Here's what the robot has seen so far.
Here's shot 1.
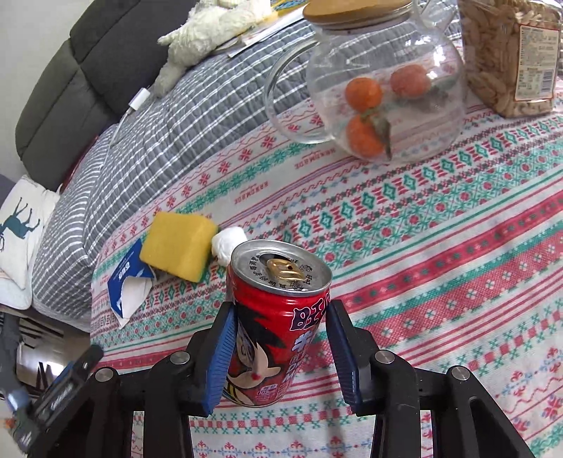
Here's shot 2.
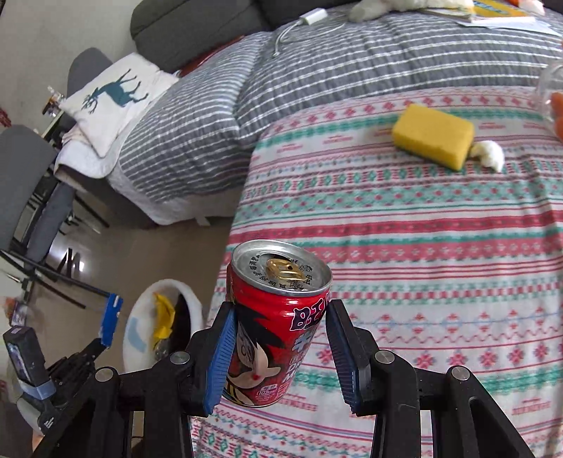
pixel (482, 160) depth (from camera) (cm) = 19.0
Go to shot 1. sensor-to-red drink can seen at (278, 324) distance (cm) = 9.4
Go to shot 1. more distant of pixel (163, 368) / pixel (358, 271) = pixel (358, 271)
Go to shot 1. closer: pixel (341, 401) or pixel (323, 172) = pixel (341, 401)
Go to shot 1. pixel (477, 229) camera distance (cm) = 12.9
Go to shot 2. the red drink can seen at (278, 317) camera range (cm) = 9.3
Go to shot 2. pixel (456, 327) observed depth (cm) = 15.6
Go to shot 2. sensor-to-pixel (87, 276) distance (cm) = 119.6
